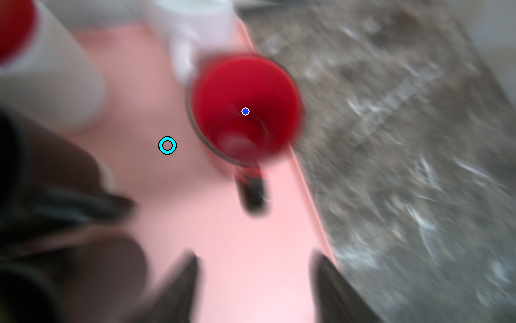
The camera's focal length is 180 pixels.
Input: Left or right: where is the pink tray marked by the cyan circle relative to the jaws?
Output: left
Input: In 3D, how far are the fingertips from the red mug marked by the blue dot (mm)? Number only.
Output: 161
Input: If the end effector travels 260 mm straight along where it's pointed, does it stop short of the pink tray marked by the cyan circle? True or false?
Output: false
